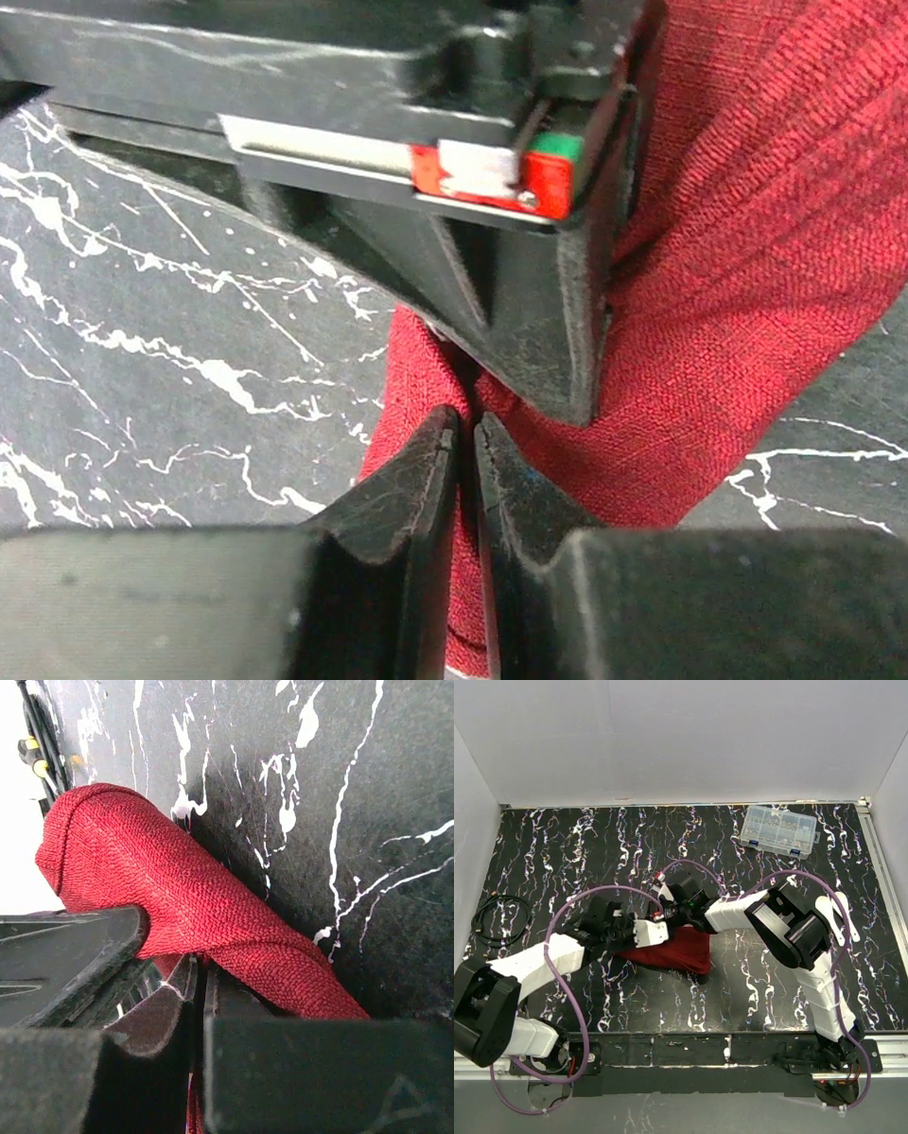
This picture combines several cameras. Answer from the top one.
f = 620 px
range the point at column 586, row 170 to the napkin seen at column 792, row 241: 2.0 inches
which farther the napkin seen at column 792, row 241 vs the point at column 686, row 369: The point at column 686, row 369
the point at column 538, row 534 distance to camera: 2.9 inches
the point at column 241, row 477 camera distance: 9.5 inches
measured depth of the point at column 225, row 152: 3.8 inches
the point at column 541, row 54 or the point at column 814, row 510 in front: The point at column 541, row 54
the point at column 586, row 170 distance to camera: 2.9 inches
